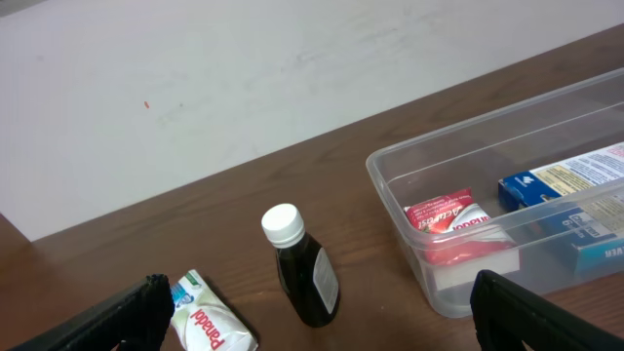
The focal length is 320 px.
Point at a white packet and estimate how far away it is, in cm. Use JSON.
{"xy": [211, 331], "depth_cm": 27.3}
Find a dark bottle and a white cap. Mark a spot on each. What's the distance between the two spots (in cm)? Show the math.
Dark bottle: at (306, 273), depth ≈ 25.1 cm
White cap: at (283, 220), depth ≈ 23.8 cm
Gap in the image plane ≈ 4.7 cm
Depth gap = 25.1 - 23.8 = 1.3 cm
Straight-line distance = √(gap in the image plane² + depth gap²) = √(4.7² + 1.3²) = 4.9 cm
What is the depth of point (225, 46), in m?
0.53
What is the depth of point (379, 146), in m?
0.51
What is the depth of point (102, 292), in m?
0.42
